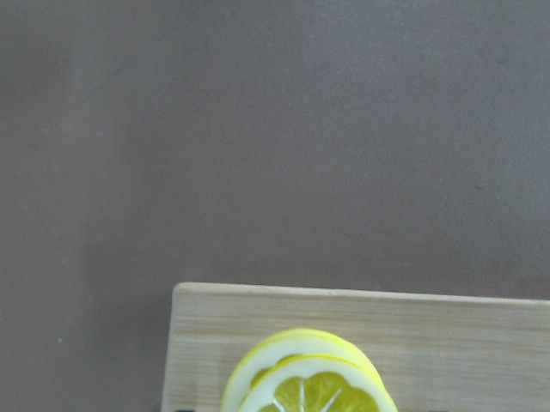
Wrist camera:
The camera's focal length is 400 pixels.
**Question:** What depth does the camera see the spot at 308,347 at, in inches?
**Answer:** 5.5 inches.

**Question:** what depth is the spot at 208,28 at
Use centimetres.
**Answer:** 20.4 centimetres.

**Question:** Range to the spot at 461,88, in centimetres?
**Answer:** 18.9 centimetres.

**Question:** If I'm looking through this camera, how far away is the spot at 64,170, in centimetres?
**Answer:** 19.6 centimetres.

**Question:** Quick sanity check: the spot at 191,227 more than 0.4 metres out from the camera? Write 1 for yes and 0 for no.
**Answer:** 0

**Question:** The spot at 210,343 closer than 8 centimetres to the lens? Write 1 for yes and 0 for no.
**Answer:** 0

